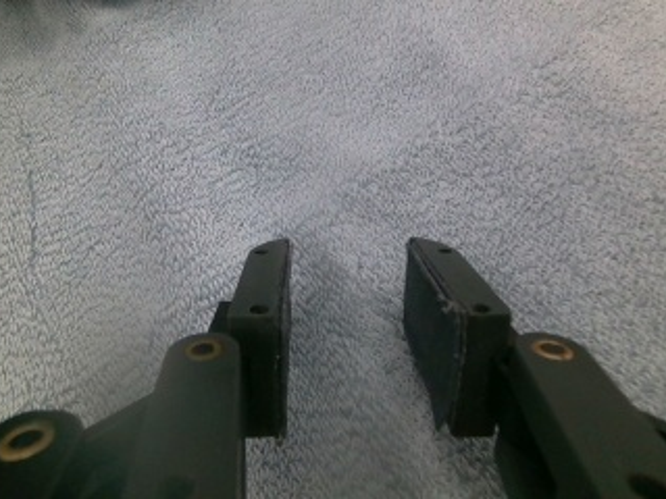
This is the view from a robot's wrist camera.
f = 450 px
Can you tell if the point at (290, 115) is more than 310 mm away from the camera?
No.
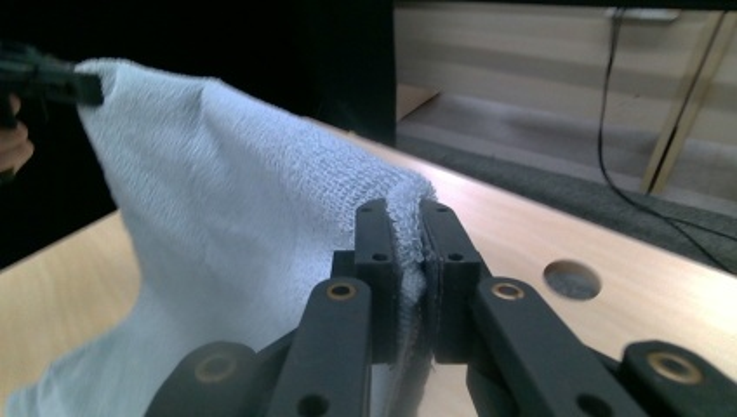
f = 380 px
Can you tell if the point at (668, 129) is more than 700 mm away from the camera?
Yes.
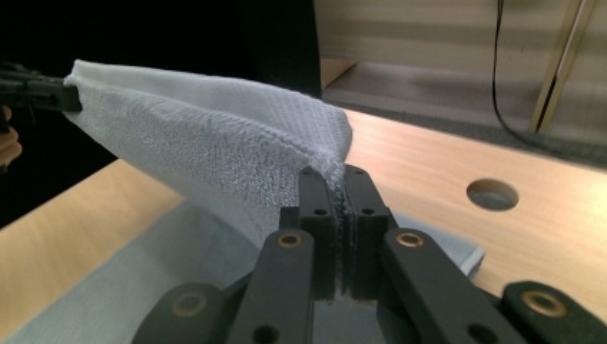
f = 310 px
Can you tell if the point at (45, 212) is more than 350 mm away from the camera?
Yes.
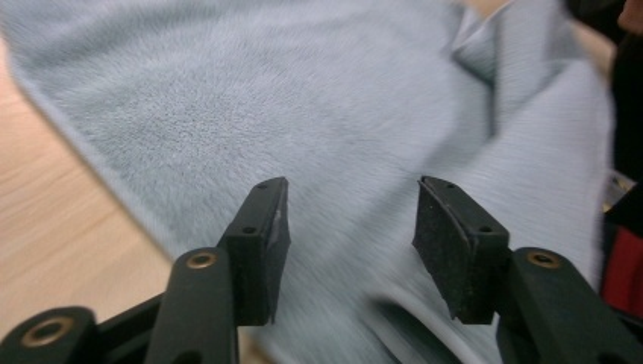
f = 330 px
Can you tell if the point at (146, 176) is more than 280 mm away from the camera?
No.
